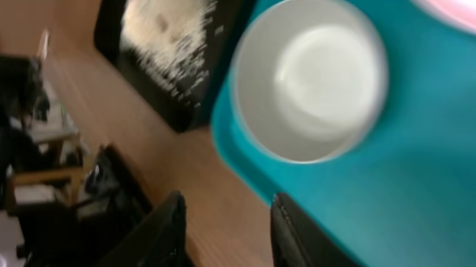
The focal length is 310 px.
Question: Distance, please: fingertips to the white bowl seen at (308, 95).
A) 99 millimetres
B) 183 millimetres
C) 54 millimetres
Answer: B) 183 millimetres

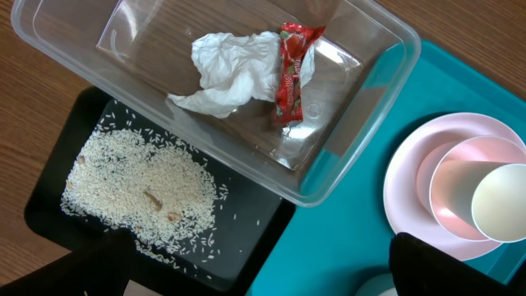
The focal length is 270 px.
Question: Distance, please: fingertips to the white napkin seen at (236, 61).
A) 122 millimetres
B) 226 millimetres
Answer: B) 226 millimetres

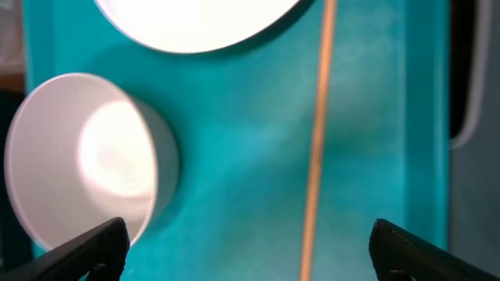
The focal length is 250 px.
Question: Distance, please: fingertips to the teal tray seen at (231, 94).
A) 237 millimetres
B) 109 millimetres
Answer: B) 109 millimetres

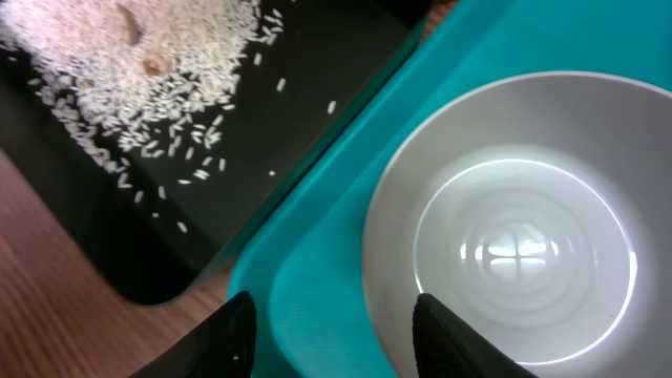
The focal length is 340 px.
Question: Distance, please: fingertips to the teal tray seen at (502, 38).
A) 149 millimetres
B) 300 millimetres
C) 425 millimetres
D) 211 millimetres
Answer: A) 149 millimetres

